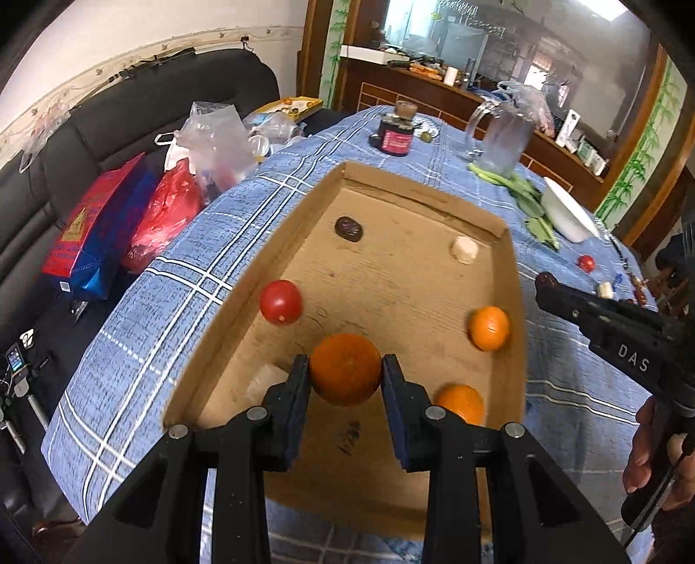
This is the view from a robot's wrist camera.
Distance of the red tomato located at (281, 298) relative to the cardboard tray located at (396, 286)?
Looks like 4 inches.
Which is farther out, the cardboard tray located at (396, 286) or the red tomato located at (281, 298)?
The cardboard tray is further away.
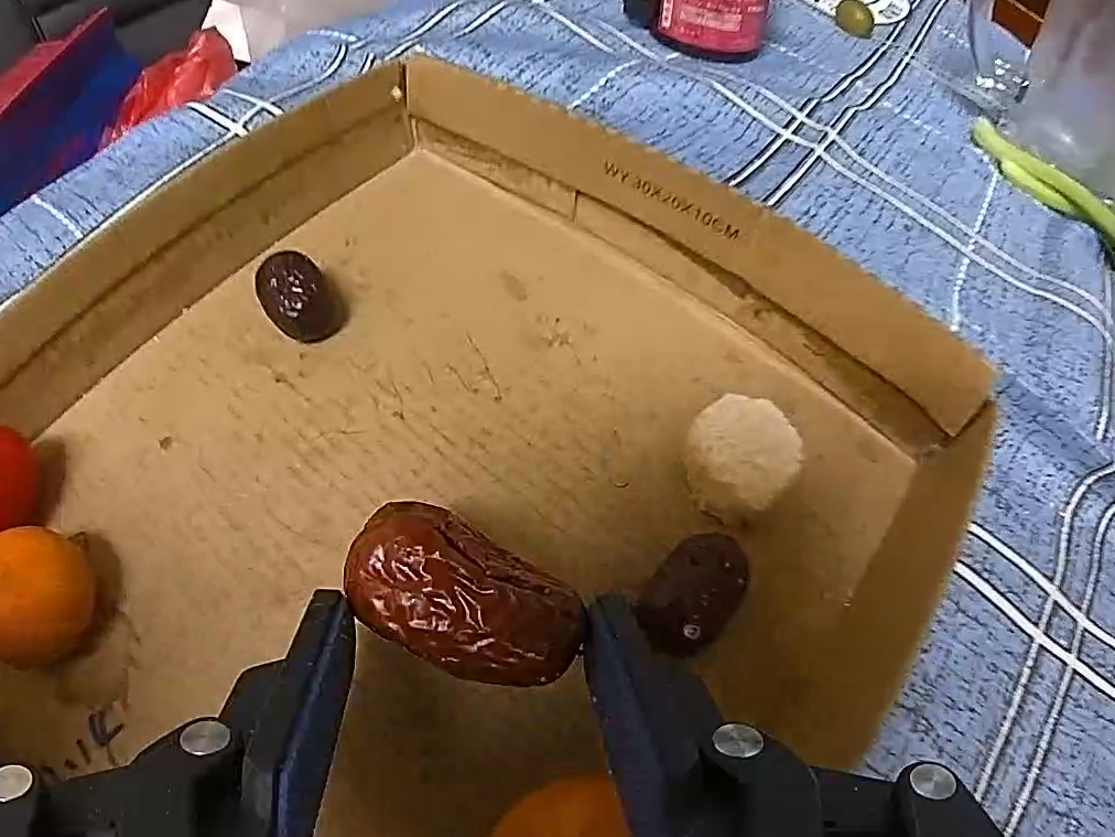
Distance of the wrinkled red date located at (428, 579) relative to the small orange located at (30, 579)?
Looks like 3 inches.
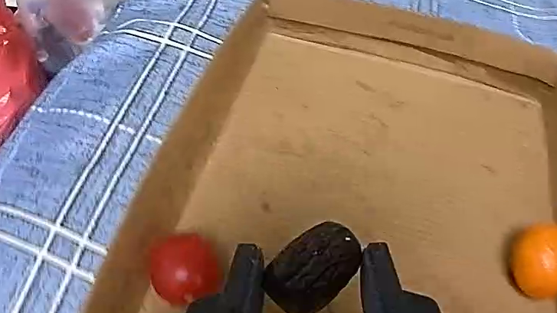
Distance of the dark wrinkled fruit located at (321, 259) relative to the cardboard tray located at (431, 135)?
Looks like 7 inches.
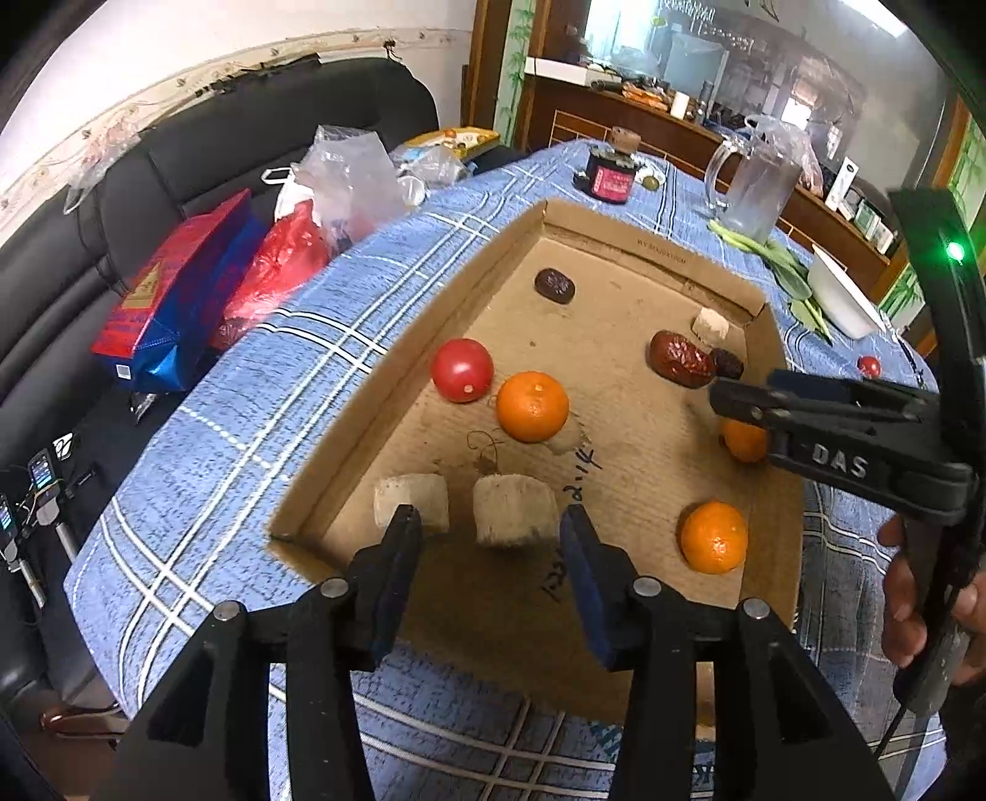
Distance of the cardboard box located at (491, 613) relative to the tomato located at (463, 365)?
Looks like 4 inches.
